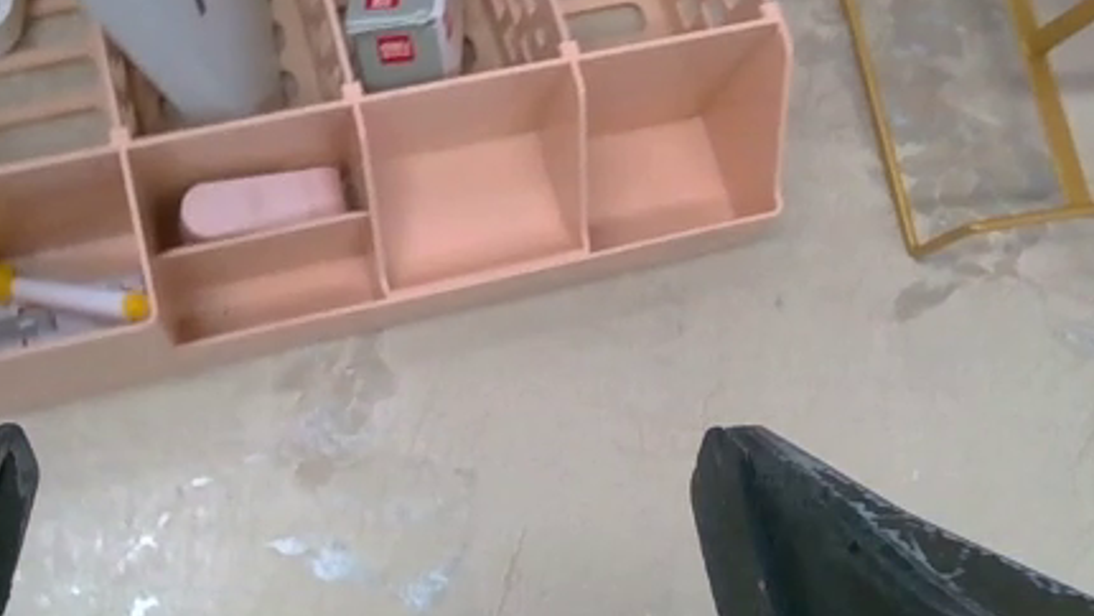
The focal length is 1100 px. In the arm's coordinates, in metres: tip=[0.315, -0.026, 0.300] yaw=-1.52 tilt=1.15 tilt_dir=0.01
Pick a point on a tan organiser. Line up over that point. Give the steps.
Tan organiser: at (550, 171)
Spot straight below the gripper: (338, 564)
Error right in the picture ~ 0.080 m
Error up in the picture ~ 0.153 m
Picture right, in the arm's axes = (cos(yaw), sin(yaw)) = (cos(-1.52), sin(-1.52)) = (0.051, -0.999)
Picture up, in the arm's axes = (-sin(yaw), cos(yaw)) = (0.999, 0.051)
Move = error right * picture right + error up * picture up = 0.080 * (0.051, -0.999) + 0.153 * (0.999, 0.051) = (0.157, -0.072) m
Goal = tip + move = (0.315, -0.026) + (0.157, -0.072) = (0.472, -0.098) m
Distance to move = sqrt(0.157**2 + (-0.072)**2) = 0.173 m
Lined up to begin with (within 0.02 m)? 0.173 >= 0.02, so no
